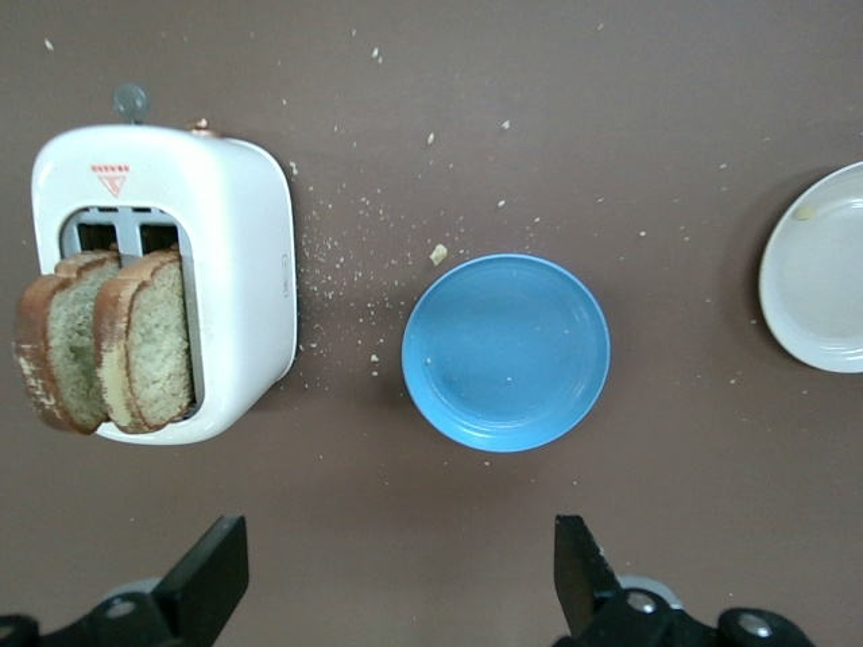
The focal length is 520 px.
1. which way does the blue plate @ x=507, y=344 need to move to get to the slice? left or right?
left
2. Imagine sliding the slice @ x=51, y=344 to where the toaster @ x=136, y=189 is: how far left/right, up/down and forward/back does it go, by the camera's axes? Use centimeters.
3 centimeters right, 10 centimeters up, 4 centimeters forward
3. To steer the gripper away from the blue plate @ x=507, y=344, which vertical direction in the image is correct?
down
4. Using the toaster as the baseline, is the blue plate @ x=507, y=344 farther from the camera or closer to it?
farther
